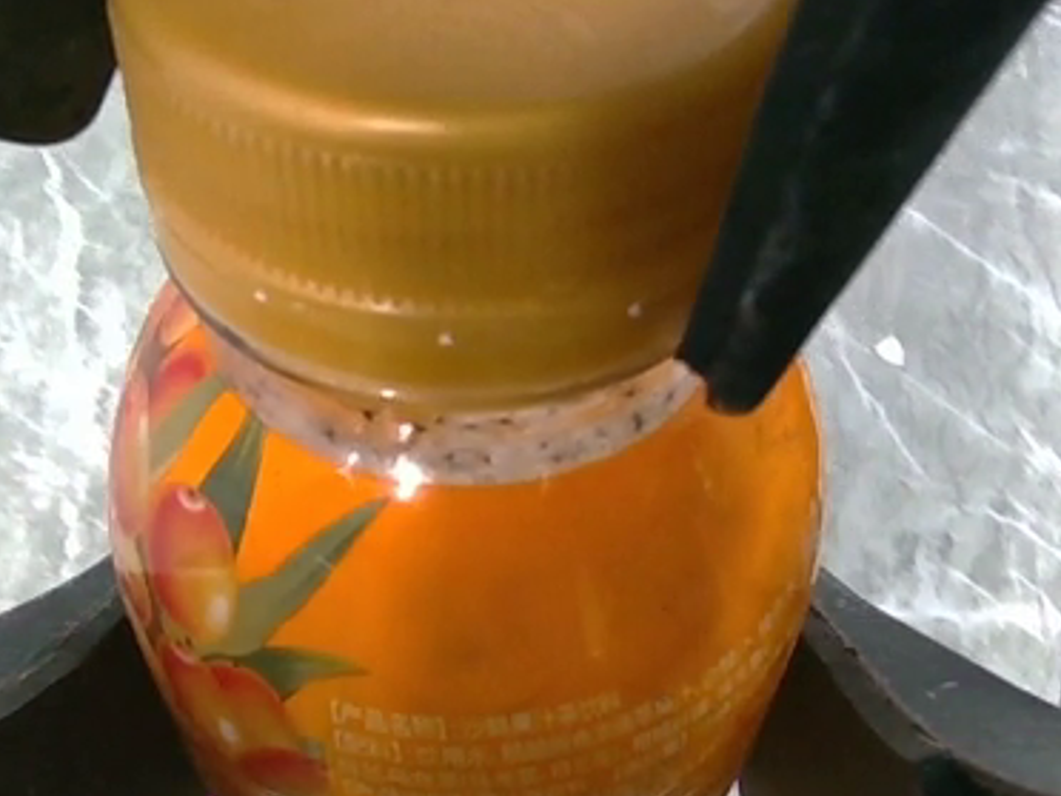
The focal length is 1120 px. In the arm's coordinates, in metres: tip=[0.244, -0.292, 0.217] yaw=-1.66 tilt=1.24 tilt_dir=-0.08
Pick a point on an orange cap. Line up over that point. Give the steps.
Orange cap: at (452, 35)
Where the gripper would land: (488, 533)
Gap right in the picture ~ 0.006 m (measured in the arm's xy plane; from this camera angle, the point appears left of the landing spot)
Gap up in the picture ~ 0.002 m
Picture right, in the arm's axes = (cos(yaw), sin(yaw)) = (cos(-1.66), sin(-1.66)) = (-0.089, -0.996)
Picture up, in the arm's axes = (-sin(yaw), cos(yaw)) = (0.996, -0.089)
Move = gap right * picture right + gap up * picture up = 0.006 * (-0.089, -0.996) + 0.002 * (0.996, -0.089) = (0.001, -0.006) m
New position = tip + move = (0.244, -0.292) + (0.001, -0.006) = (0.245, -0.298) m
Distance to move = sqrt(0.001**2 + (-0.006)**2) = 0.006 m
Lined up before moving (within 0.02 m)? 0.006 < 0.02, so yes
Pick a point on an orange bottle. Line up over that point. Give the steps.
Orange bottle: at (463, 580)
Where the gripper would land: (488, 533)
Gap right in the picture ~ 0.005 m (measured in the arm's xy plane; from this camera angle, the point appears left of the landing spot)
Gap up in the picture ~ -0.021 m
Picture right, in the arm's axes = (cos(yaw), sin(yaw)) = (cos(-1.66), sin(-1.66)) = (-0.089, -0.996)
Picture up, in the arm's axes = (-sin(yaw), cos(yaw)) = (0.996, -0.089)
Move = gap right * picture right + gap up * picture up = 0.005 * (-0.089, -0.996) + (-0.021) * (0.996, -0.089) = (-0.021, -0.003) m
New position = tip + move = (0.244, -0.292) + (-0.021, -0.003) = (0.223, -0.295) m
Distance to move = sqrt((-0.021)**2 + (-0.003)**2) = 0.021 m
Lined up before moving (within 0.02 m)? 0.021 >= 0.02, so no
